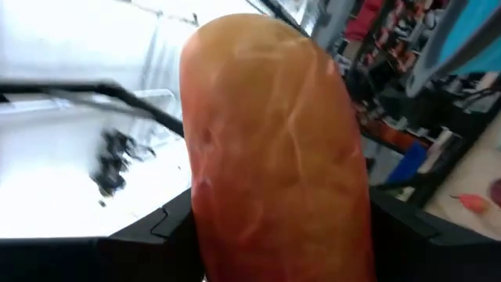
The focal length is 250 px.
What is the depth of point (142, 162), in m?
3.359
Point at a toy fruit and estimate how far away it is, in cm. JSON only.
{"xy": [280, 192], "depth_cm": 6.1}
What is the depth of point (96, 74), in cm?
268.3
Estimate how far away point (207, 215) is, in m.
0.067
